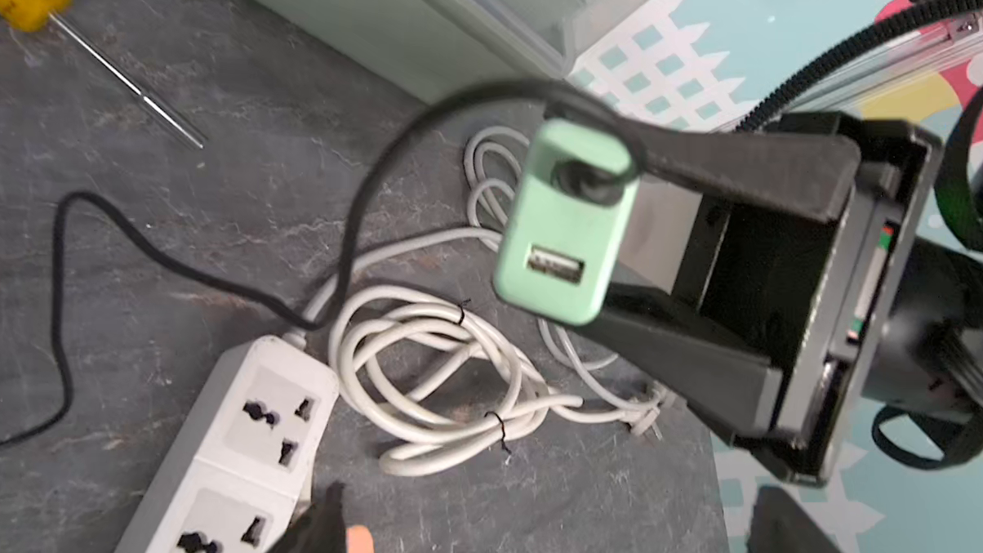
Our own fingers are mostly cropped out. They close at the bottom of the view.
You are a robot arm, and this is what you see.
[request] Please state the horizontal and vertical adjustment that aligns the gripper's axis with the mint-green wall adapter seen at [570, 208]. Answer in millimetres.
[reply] Shift 6 mm right and 35 mm up.
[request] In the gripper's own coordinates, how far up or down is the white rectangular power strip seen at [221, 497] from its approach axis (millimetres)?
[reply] Shift 103 mm down.
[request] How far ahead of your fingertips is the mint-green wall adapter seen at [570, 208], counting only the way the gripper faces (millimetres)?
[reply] Approximately 48 mm.
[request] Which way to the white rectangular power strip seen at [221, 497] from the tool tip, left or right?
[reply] I'd say left.
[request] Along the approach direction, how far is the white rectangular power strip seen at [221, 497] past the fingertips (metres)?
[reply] 0.086 m forward.
